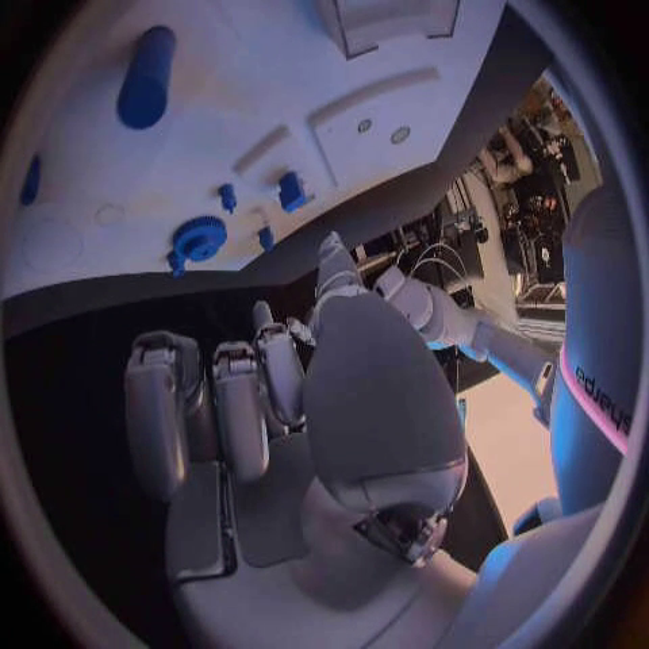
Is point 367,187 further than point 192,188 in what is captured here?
Yes

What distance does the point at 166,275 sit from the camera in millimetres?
215

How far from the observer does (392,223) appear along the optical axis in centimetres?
49.6

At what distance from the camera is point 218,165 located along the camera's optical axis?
0.11m

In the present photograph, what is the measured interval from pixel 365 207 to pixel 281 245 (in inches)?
6.81

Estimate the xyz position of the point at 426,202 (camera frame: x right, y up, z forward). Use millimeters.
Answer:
(281, 260, 391)

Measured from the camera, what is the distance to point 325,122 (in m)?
0.10

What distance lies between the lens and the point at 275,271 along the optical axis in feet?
1.62

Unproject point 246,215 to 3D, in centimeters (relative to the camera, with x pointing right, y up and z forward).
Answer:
(-8.6, 10.3, 19.0)

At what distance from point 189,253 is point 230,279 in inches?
9.16

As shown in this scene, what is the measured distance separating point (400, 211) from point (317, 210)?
284 millimetres

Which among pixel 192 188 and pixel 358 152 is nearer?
pixel 192 188

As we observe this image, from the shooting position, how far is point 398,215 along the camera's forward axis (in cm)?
43.3

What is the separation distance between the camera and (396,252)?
53.83 inches

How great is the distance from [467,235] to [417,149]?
1.39 meters

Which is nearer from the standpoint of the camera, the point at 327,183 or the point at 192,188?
the point at 192,188

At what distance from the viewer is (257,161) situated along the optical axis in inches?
4.57

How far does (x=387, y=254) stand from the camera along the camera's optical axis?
1.44 meters

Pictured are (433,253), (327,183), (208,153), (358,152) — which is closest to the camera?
(208,153)

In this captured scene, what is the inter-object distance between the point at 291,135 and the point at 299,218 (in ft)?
0.48

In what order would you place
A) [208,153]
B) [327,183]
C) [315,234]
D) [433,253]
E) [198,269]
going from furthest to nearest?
1. [433,253]
2. [315,234]
3. [198,269]
4. [327,183]
5. [208,153]

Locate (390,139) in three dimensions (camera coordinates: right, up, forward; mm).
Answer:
(70, 148, 138)
